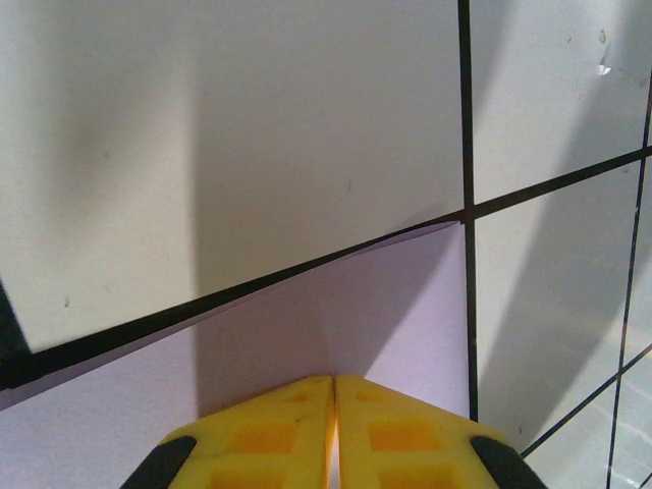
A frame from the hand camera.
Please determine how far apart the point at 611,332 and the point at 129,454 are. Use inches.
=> Around 7.3 inches
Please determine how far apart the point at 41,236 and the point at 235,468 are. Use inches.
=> Around 1.7 inches
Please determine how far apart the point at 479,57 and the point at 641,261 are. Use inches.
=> Around 5.3 inches
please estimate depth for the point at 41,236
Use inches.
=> Around 2.3 inches
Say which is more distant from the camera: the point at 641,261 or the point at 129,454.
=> The point at 641,261
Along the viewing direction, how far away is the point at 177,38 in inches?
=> Around 2.4 inches
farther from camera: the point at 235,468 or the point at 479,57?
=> The point at 479,57
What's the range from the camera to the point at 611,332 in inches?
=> Around 6.7 inches
